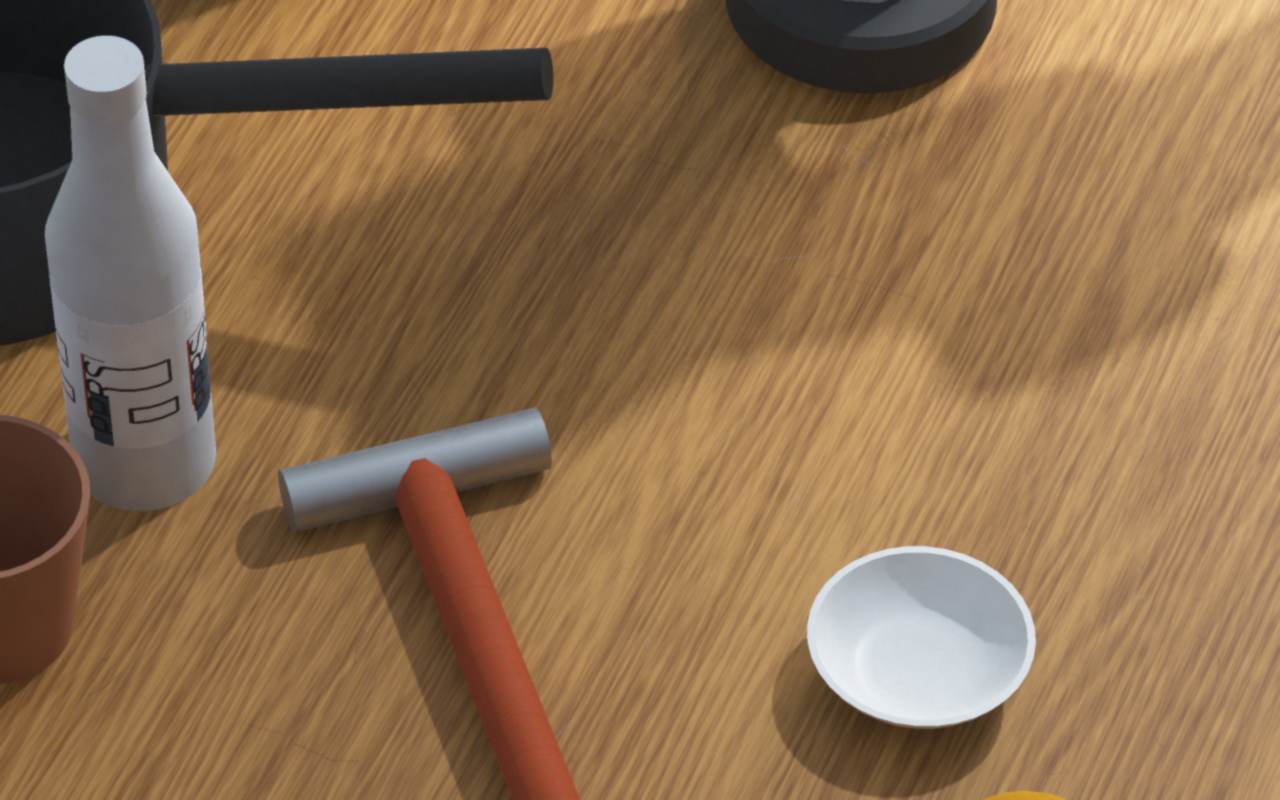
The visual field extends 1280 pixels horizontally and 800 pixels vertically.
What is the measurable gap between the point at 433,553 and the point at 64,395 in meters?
0.166

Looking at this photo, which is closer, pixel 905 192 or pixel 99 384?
pixel 99 384

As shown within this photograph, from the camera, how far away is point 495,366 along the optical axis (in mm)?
2059

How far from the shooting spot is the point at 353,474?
1.985m

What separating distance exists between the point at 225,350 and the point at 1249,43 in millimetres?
490

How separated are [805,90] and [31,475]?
16.72 inches

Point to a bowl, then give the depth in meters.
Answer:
(921, 636), 1.961 meters

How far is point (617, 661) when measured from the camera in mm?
1956

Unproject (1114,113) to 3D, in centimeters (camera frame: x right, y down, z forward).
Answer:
(21.1, -12.8, 216.1)

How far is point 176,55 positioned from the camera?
85.77 inches

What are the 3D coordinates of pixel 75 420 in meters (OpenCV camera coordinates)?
(-0.230, 0.008, 1.979)

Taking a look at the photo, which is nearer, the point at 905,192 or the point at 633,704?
the point at 633,704

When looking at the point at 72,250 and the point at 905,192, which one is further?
the point at 905,192

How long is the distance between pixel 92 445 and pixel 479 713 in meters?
0.201

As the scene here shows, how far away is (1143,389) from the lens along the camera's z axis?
2054 mm

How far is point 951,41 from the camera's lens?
2156 mm

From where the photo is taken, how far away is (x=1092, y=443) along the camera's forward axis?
203.4 cm

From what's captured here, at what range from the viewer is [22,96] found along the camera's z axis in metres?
2.155

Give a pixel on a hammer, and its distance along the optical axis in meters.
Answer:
(453,566), 1.954 meters
